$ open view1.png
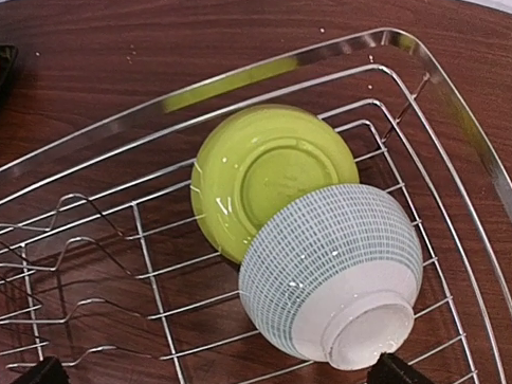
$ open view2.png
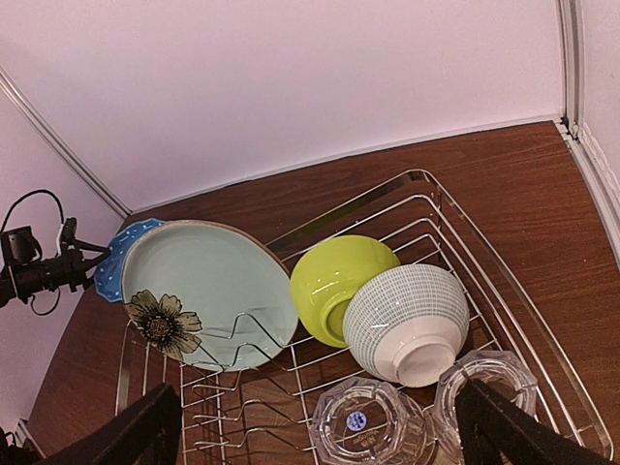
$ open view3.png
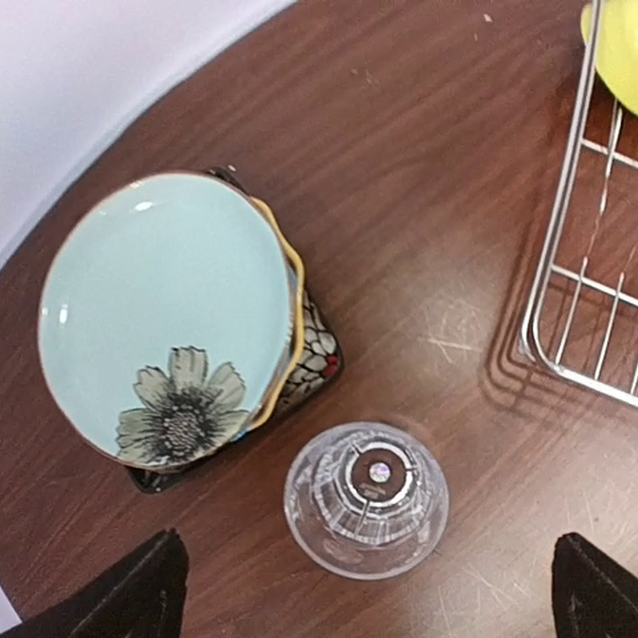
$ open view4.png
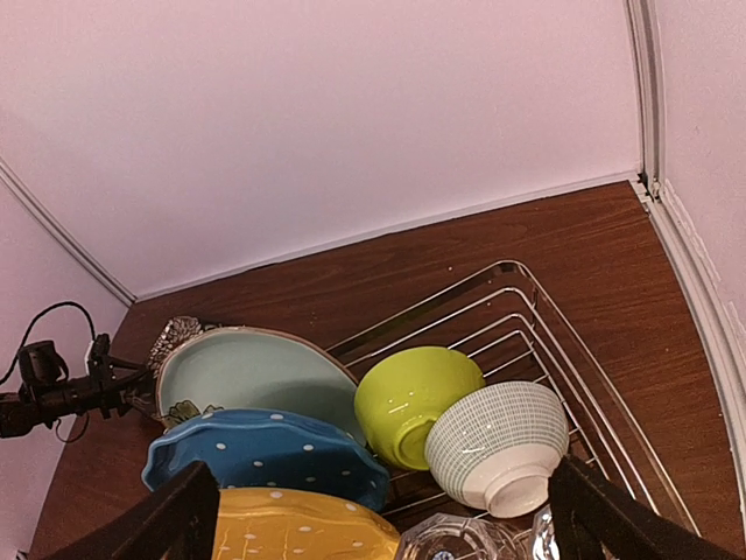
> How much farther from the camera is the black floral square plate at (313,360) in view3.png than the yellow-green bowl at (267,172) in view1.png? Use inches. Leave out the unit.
4.1
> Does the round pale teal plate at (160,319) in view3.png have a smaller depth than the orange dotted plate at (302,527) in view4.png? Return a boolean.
False
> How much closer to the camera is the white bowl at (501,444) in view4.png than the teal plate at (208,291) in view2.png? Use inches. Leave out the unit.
4.1
